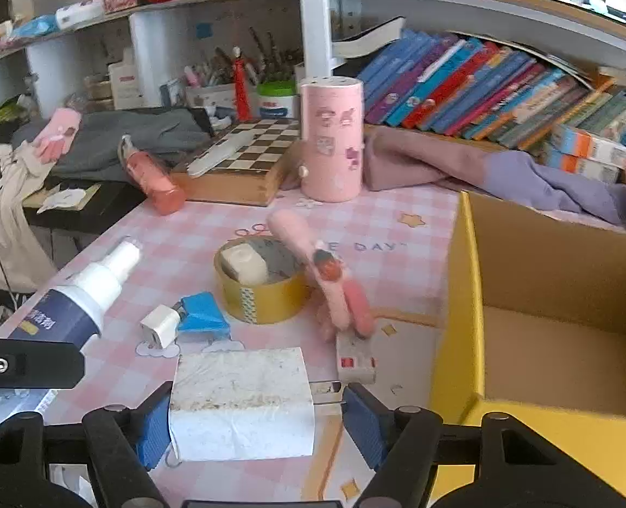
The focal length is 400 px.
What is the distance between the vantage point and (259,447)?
11.1 cm

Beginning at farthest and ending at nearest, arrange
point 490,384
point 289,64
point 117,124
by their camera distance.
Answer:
point 289,64 → point 117,124 → point 490,384

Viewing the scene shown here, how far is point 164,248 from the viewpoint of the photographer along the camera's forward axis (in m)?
0.461

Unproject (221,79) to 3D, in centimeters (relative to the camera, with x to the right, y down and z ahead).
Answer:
(-19.3, -39.6, 83.9)

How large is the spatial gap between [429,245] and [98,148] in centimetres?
55.9

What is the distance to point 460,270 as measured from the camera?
0.903ft

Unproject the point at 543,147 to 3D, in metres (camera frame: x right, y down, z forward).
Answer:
(0.413, -0.195, 0.620)

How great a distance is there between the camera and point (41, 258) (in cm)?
62.0

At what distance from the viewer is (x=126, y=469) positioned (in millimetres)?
61

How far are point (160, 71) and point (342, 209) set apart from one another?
0.603 meters

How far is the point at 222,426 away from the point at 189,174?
454 mm

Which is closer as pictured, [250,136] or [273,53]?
[250,136]

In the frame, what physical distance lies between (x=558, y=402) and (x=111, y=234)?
545 millimetres

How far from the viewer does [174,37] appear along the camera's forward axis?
841mm

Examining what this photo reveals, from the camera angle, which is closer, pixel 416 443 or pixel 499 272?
pixel 416 443

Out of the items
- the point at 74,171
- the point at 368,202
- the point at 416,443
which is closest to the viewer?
the point at 416,443

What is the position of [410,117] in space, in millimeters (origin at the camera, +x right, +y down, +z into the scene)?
(182, -250, 699)

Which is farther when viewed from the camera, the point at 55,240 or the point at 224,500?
the point at 55,240

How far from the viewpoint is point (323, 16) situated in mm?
566

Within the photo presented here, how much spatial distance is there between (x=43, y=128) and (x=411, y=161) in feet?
2.489

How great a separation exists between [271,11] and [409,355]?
2.784 feet

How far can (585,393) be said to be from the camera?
0.287m

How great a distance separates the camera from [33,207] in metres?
0.563
